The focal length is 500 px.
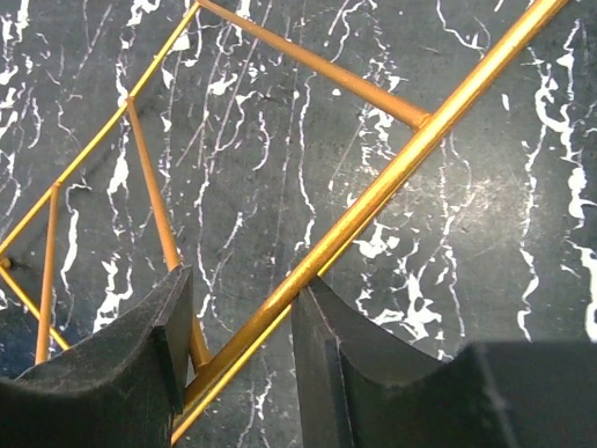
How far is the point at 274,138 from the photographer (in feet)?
1.118

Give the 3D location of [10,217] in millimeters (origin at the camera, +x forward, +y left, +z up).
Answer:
(384, 233, 6)

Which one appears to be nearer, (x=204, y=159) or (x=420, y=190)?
(x=420, y=190)

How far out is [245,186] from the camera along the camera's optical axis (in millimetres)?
345

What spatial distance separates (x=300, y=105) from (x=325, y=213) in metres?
0.074

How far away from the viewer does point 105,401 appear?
0.195 feet

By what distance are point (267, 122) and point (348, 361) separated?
0.280 m

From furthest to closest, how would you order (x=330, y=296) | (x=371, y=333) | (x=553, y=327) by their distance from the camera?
(x=553, y=327)
(x=330, y=296)
(x=371, y=333)

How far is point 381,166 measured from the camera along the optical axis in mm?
327

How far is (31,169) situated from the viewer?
1.247 ft

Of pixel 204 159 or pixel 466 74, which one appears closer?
pixel 466 74

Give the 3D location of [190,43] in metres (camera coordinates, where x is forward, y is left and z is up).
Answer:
(0.353, 0.078, 0.130)

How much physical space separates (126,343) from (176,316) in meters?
0.025

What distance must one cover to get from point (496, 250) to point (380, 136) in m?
0.099

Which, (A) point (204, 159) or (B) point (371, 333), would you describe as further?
(A) point (204, 159)

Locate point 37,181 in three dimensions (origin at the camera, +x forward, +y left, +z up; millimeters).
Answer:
(379, 208, 34)

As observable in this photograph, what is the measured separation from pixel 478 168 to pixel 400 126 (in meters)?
0.053

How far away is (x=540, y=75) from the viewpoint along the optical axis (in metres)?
0.308

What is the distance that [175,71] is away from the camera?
1.165 ft

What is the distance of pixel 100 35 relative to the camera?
36.8cm

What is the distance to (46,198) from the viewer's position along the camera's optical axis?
376mm

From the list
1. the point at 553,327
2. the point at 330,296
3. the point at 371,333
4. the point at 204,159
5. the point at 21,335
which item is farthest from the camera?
the point at 21,335

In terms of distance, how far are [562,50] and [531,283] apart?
0.138 metres
